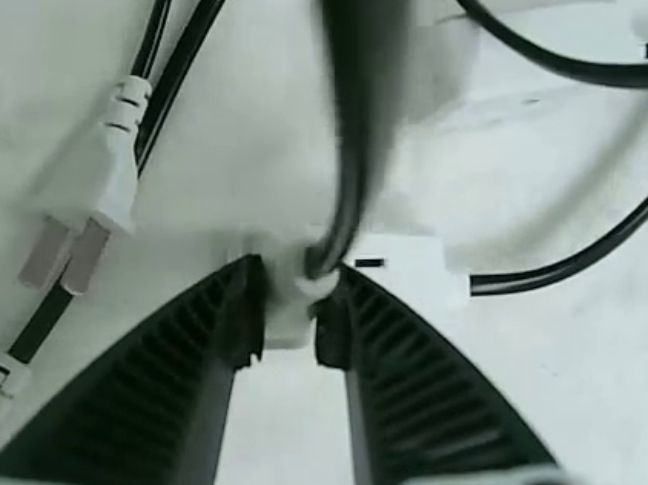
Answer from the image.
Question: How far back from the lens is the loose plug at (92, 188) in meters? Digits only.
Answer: 0.150

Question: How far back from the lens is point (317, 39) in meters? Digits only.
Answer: 0.173

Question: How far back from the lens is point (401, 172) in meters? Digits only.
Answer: 0.174

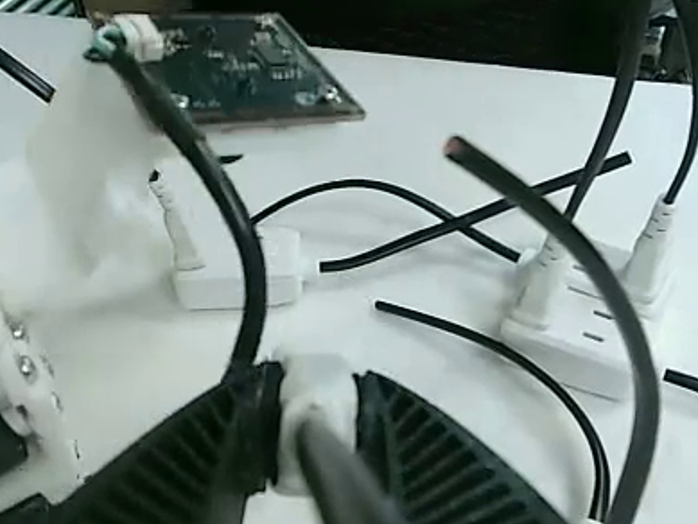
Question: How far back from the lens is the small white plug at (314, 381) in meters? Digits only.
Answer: 0.123

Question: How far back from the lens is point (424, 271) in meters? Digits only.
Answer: 0.333

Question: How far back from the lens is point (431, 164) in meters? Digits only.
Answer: 0.387

